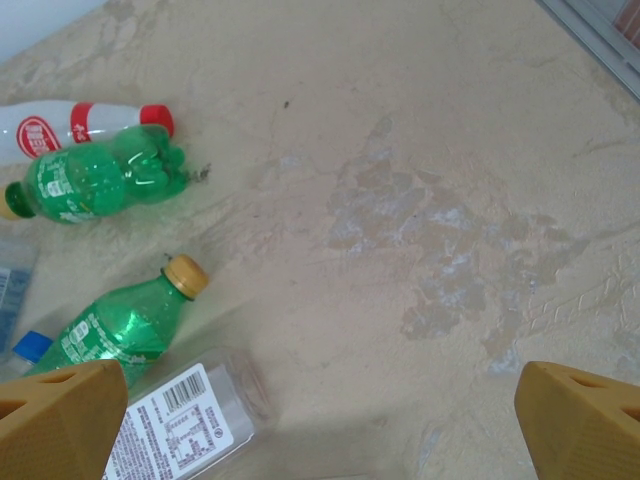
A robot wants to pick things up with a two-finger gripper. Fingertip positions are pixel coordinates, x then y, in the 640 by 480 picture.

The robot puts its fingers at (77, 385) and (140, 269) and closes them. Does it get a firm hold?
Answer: Yes

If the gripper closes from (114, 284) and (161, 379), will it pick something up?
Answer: Yes

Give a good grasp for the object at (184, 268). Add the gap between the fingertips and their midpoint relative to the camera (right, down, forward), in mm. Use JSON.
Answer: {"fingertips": [[108, 285], [167, 375]], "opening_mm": 84, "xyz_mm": [-126, 63, 271]}

